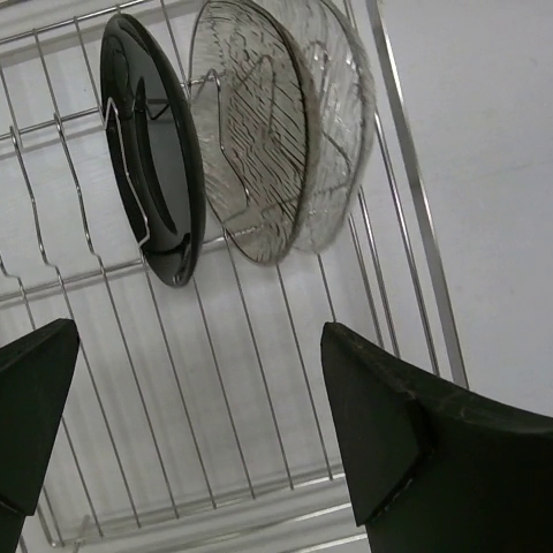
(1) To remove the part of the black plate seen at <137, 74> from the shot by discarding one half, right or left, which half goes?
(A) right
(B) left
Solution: B
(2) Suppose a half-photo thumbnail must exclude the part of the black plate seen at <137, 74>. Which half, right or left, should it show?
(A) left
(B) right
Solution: B
